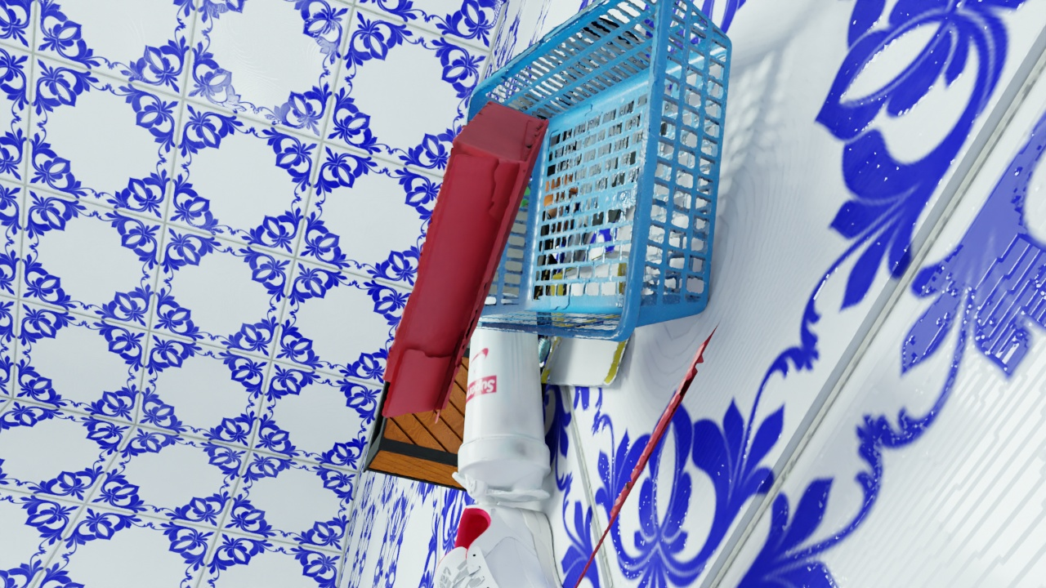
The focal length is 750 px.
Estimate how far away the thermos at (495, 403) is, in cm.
80.3
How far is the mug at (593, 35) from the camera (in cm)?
87.7
